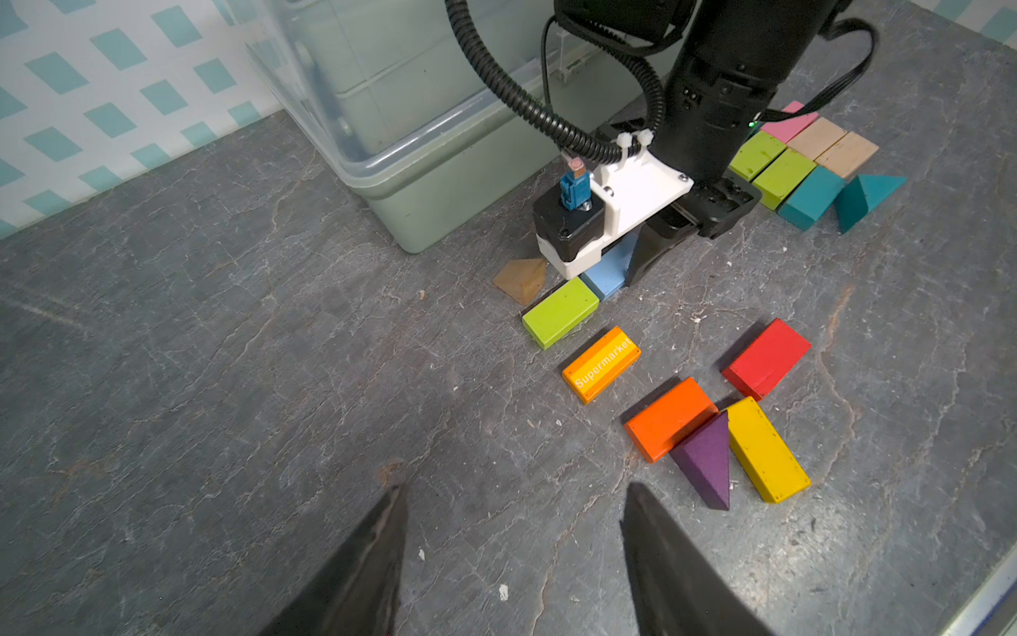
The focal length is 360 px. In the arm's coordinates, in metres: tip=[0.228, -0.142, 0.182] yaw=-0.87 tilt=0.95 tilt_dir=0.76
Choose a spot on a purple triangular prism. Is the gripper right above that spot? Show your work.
Purple triangular prism: pixel (707, 463)
Going straight down, the gripper lands at: (535, 507)
Offset right in the picture ≈ 0.112 m
Offset up in the picture ≈ 0.023 m
Picture right, in the arm's axes = (cos(yaw), sin(yaw)) = (cos(-0.87), sin(-0.87)) = (0.645, -0.764)
Picture up, in the arm's axes = (-sin(yaw), cos(yaw)) = (0.764, 0.645)
Move = offset right × picture right + offset up × picture up = 0.112 × (0.645, -0.764) + 0.023 × (0.764, 0.645) = (0.090, -0.071) m
New position = tip + move = (0.228, -0.142) + (0.090, -0.071) = (0.318, -0.213) m
Distance to move = √(0.090² + (-0.071)²) = 0.115 m
Lined up (within 0.02 m)? 0.115 ≥ 0.02, so no
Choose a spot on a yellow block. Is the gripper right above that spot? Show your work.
Yellow block: pixel (767, 448)
Going straight down, the gripper lands at: (535, 507)
Offset right in the picture ≈ 0.159 m
Offset up in the picture ≈ 0.032 m
Picture right, in the arm's axes = (cos(yaw), sin(yaw)) = (cos(-0.87), sin(-0.87)) = (0.645, -0.764)
Picture up, in the arm's axes = (-sin(yaw), cos(yaw)) = (0.764, 0.645)
Move = offset right × picture right + offset up × picture up = 0.159 × (0.645, -0.764) + 0.032 × (0.764, 0.645) = (0.127, -0.101) m
New position = tip + move = (0.228, -0.142) + (0.127, -0.101) = (0.355, -0.243) m
Distance to move = √(0.127² + (-0.101)²) = 0.162 m
Lined up (within 0.02 m)? 0.162 ≥ 0.02, so no
